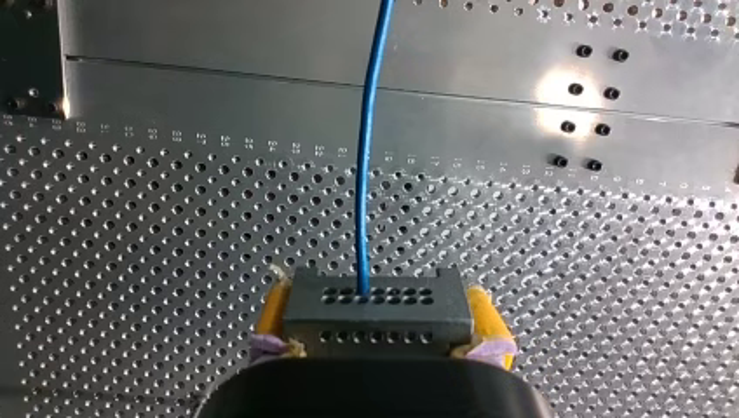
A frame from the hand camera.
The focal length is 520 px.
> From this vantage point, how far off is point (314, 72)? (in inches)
Around 16.8 inches.
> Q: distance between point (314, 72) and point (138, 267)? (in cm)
Around 23.8 centimeters.
